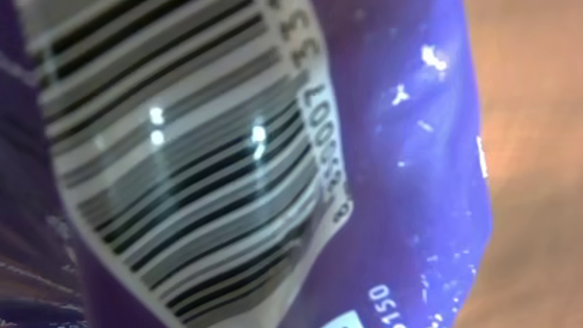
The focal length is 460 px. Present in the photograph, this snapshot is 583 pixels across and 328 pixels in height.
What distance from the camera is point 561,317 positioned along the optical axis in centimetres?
45.1

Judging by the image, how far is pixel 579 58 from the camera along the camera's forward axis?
44.8 cm

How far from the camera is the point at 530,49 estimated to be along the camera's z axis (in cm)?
42.9

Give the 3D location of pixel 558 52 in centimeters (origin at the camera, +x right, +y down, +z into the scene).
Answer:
(25.0, -10.4, 44.0)

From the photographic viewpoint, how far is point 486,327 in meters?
0.424

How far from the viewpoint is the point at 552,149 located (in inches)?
17.37

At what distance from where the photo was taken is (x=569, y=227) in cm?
45.0

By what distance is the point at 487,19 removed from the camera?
41.4 cm

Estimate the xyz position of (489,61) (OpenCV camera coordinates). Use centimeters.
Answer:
(17.5, -9.1, 41.5)

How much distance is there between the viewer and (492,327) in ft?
1.396

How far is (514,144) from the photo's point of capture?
427mm
